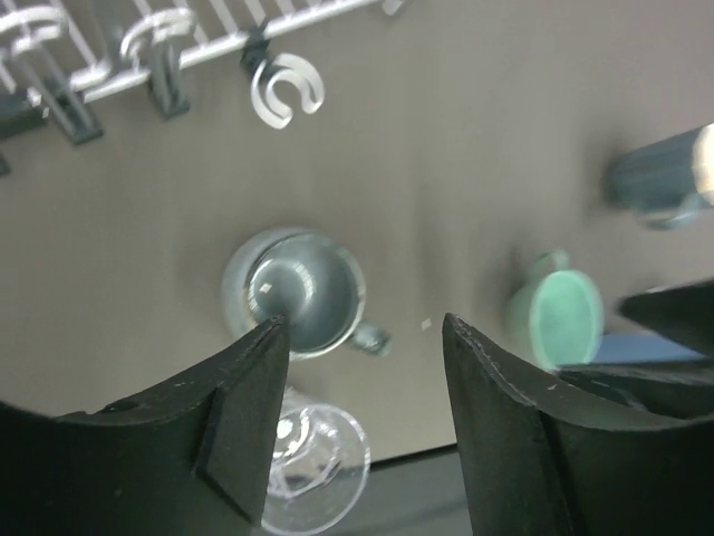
viewer distance to the grey-teal mug near 301,293:
370 millimetres
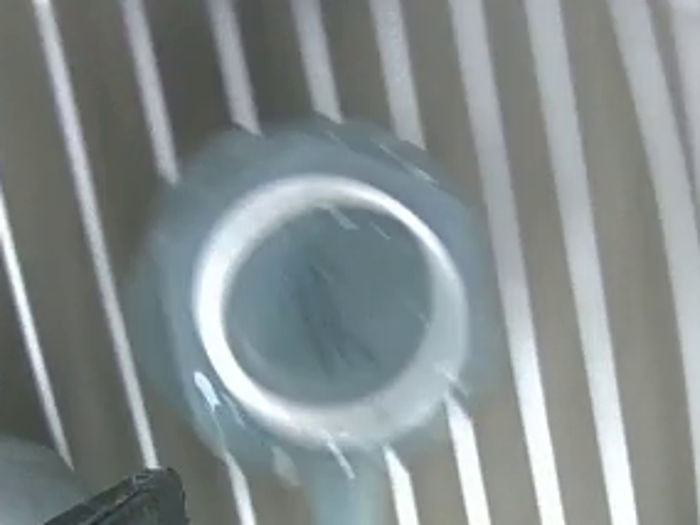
viewer distance to the grey-teal mug near 321,306:
181 millimetres
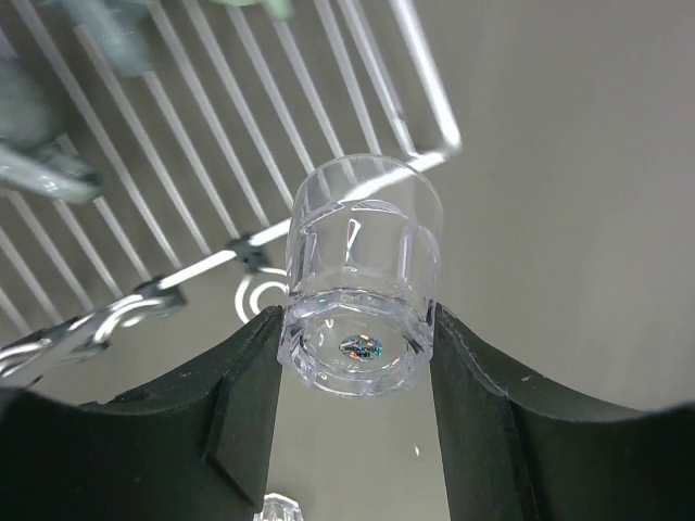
viewer distance to the surface at 588,210:
390 millimetres
